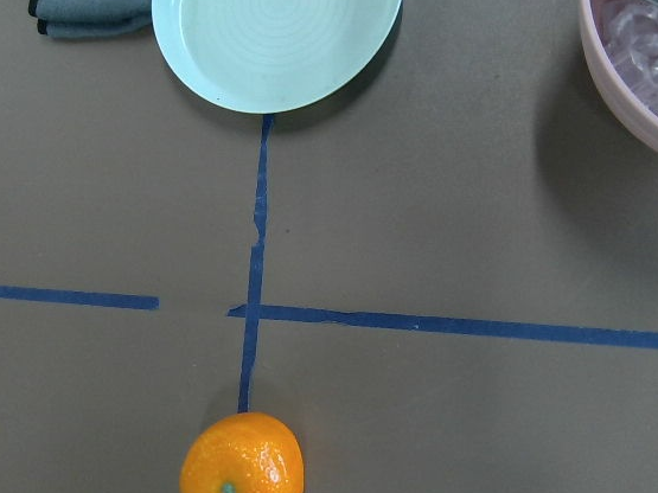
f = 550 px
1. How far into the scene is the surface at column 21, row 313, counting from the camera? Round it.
Maybe 43 centimeters.
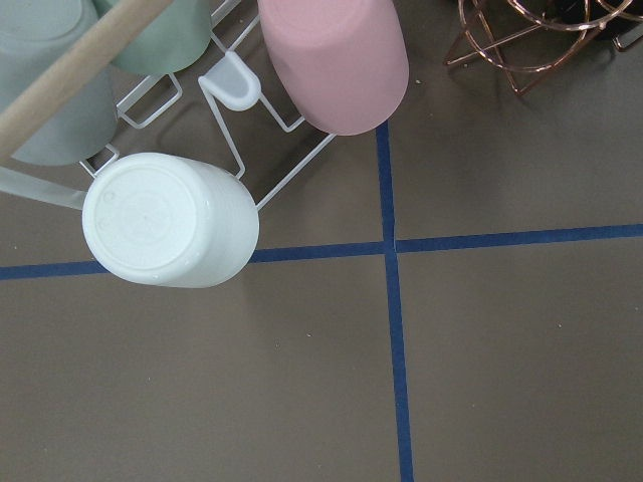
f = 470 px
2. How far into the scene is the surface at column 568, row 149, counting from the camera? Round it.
Maybe 36 centimeters.
